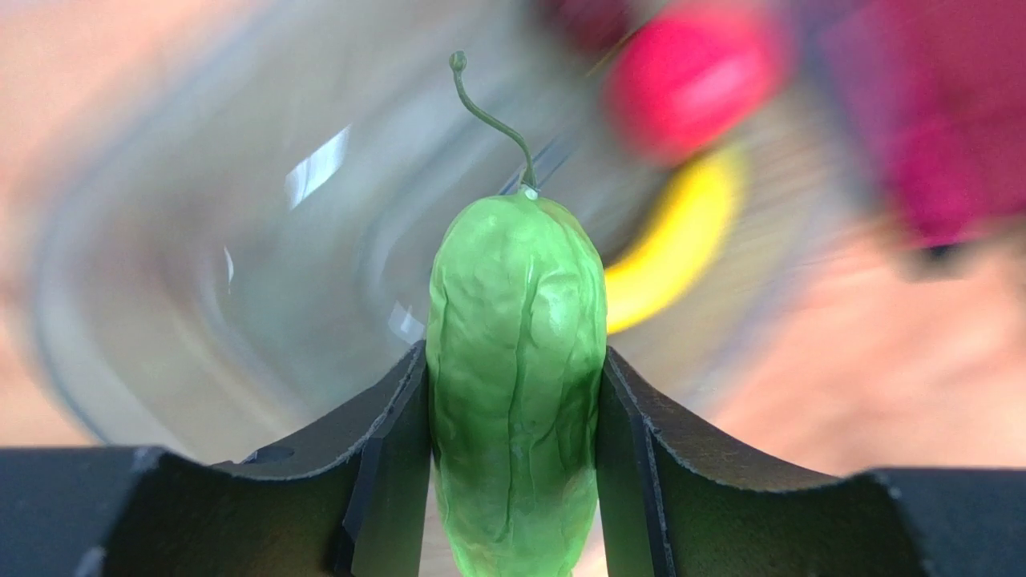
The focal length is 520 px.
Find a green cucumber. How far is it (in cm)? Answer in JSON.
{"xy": [515, 312], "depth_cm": 11.1}
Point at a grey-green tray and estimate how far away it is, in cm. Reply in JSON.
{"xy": [241, 252], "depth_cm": 26.3}
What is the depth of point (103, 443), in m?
0.247
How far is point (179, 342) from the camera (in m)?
0.256
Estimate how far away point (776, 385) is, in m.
0.328
